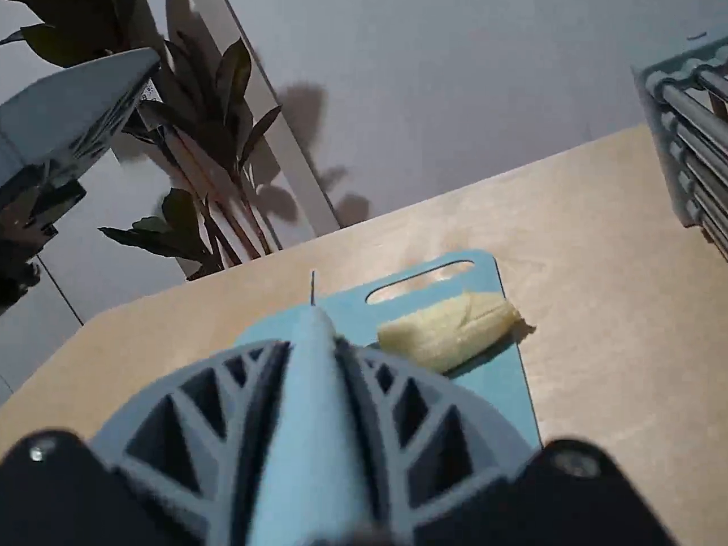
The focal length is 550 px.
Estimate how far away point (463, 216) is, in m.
0.415
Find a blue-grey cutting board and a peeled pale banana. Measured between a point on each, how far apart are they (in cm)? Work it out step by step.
Blue-grey cutting board: at (495, 376), depth ≈ 24.3 cm
Peeled pale banana: at (445, 333), depth ≈ 25.9 cm
Difference in the image plane ≈ 2.5 cm
Depth difference = 25.9 - 24.3 = 1.6 cm
Total distance = √(difference in the image plane² + depth difference²) = √(2.5² + 1.6²) = 3.0 cm
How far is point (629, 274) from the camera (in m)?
0.261
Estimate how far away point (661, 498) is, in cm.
15.4
